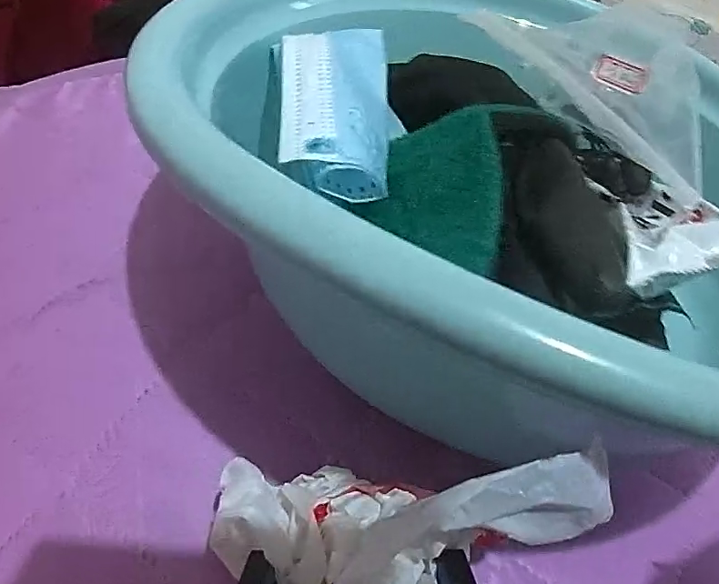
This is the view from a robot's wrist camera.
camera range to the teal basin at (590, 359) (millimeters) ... 74
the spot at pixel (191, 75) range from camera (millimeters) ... 148
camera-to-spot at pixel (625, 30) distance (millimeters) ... 197
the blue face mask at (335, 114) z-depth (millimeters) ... 168
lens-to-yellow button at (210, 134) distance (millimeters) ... No yellow button in this image
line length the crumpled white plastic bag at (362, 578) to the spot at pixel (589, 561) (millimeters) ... 93
